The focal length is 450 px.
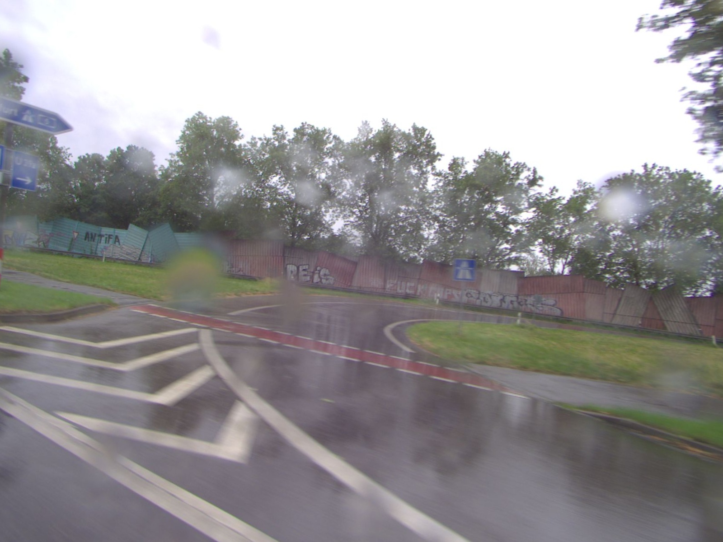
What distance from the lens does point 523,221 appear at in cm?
5313

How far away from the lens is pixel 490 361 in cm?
1243

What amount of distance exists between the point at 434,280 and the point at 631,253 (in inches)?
800

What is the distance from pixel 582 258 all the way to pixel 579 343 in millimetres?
20833

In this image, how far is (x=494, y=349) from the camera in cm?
1423

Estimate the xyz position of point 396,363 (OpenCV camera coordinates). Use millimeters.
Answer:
(807, 2066, 10364)

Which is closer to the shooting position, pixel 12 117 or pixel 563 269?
pixel 12 117

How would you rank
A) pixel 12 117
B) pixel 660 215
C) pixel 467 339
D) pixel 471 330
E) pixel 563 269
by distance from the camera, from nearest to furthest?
pixel 12 117
pixel 467 339
pixel 471 330
pixel 660 215
pixel 563 269

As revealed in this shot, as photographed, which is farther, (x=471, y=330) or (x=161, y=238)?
(x=161, y=238)

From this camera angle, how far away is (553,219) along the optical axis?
52048 millimetres

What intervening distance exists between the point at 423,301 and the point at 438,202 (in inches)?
536

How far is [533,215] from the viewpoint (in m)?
51.4

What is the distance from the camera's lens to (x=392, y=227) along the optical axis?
49.7 m

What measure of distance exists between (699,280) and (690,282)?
8.75 meters

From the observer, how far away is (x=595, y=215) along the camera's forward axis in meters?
51.5

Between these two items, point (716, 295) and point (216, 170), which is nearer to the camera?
point (216, 170)

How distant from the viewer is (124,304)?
1269 cm

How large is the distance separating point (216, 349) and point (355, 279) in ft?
139

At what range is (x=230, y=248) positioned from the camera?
51281 millimetres

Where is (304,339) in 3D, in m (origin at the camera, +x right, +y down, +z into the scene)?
(-1.52, 1.76, 11.72)

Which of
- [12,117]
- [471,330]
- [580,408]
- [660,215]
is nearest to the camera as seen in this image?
[580,408]

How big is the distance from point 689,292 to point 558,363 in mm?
57025

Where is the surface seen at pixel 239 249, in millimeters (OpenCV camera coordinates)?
(-14287, -2415, 51279)
